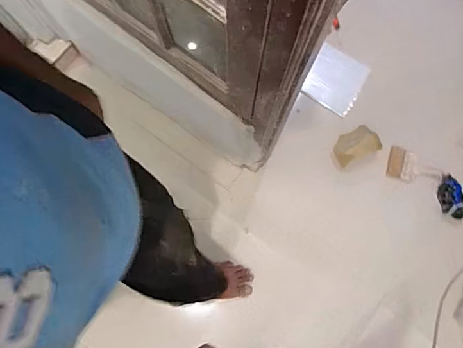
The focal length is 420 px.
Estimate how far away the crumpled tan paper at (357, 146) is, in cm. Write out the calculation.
Endpoints: (332, 158), (378, 135)
True span ≈ 17.2 cm
Apparent span = √((378 - 332)² + (158 - 135)²) = 51 px
Distance = focal length × true span / apparent span = 420 × 17.2 / 51 = 141.6 cm
